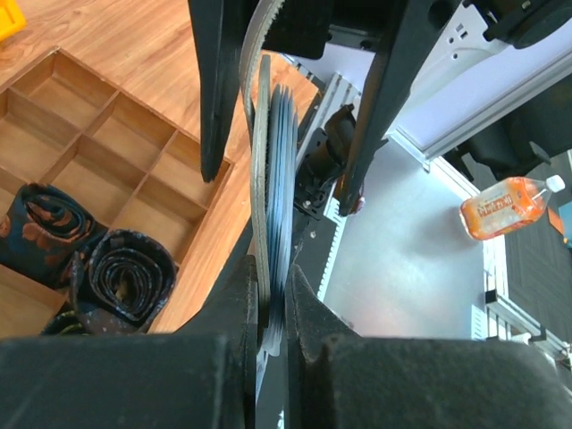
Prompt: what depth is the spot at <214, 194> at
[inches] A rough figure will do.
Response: 20 in

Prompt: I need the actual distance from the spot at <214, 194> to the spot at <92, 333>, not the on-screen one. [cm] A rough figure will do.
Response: 24 cm

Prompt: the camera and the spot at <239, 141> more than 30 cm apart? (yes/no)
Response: Yes

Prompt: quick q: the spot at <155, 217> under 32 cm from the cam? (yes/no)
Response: No

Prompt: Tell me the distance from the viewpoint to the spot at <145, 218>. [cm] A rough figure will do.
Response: 47 cm

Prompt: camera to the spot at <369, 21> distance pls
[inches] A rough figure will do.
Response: 7 in

